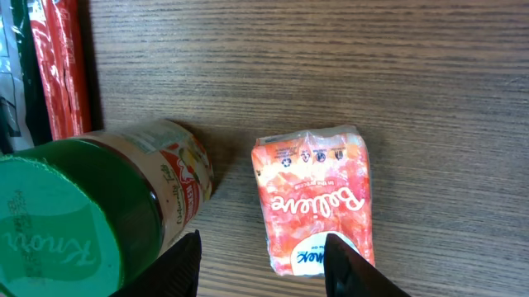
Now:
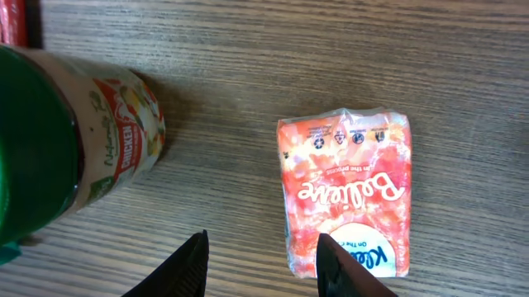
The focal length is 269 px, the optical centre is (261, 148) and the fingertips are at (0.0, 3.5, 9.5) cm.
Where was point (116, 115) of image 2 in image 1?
[181, 179]
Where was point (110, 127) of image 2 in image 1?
[178, 193]
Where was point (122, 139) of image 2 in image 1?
[187, 198]
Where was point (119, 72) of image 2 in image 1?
[174, 132]
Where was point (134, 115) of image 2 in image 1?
[192, 174]
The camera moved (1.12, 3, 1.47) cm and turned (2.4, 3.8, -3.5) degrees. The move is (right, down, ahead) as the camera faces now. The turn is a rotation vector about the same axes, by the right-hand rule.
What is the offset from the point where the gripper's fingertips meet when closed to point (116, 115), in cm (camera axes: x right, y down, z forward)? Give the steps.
Same point in image 1: (181, 179)
Lens distortion: small
Corrected for the turn = (181, 179) rotated by (-2.4, -3.8, 3.5) degrees = (159, 186)
Parallax in y = 186 - 115 = 71 px
Pixels from centre = 186 - 148 = 38 px
Depth = (focal length · move down - pixels from centre · move ahead) / parallax = (269 · 3 - 38 · 1.47) / 71 = (807 - 55.86) / 71 = 751.14 / 71 = 10.6 cm
Right of the camera = (x - centre x) · depth / focal length = (116 - 261) · 10.6 / 269 = -5.7 cm
Down from the camera = (y - centre y) · depth / focal length = (115 - 148) · 10.6 / 269 = -1.3 cm
Offset = (right, down, depth) - fingertips = (-5.7, -1.3, 10.6) - (0.0, 3.5, 9.5) = (-5.7, -4.8, 1.1) cm
Between the fingers? no
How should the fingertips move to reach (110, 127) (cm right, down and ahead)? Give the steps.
Same point in image 1: (178, 193)
Lens distortion: small
Corrected for the turn = (178, 193) rotated by (-2.4, -3.8, 3.5) degrees = (154, 200)
Parallax in y = 200 - 127 = 73 px
Pixels from centre = 200 - 148 = 52 px
Depth = (focal length · move down - pixels from centre · move ahead) / parallax = (269 · 3 - 52 · 1.47) / 73 = (807 - 76.44) / 73 = 730.56 / 73 = 10.0 cm
Right of the camera = (x - centre x) · depth / focal length = (110 - 261) · 10.0 / 269 = -5.6 cm
Down from the camera = (y - centre y) · depth / focal length = (127 - 148) · 10.0 / 269 = -0.8 cm
Offset = (right, down, depth) - fingertips = (-5.6, -0.8, 10.0) - (0.0, 3.5, 9.5) = (-5.6, -4.3, 0.5) cm
Between the fingers? no
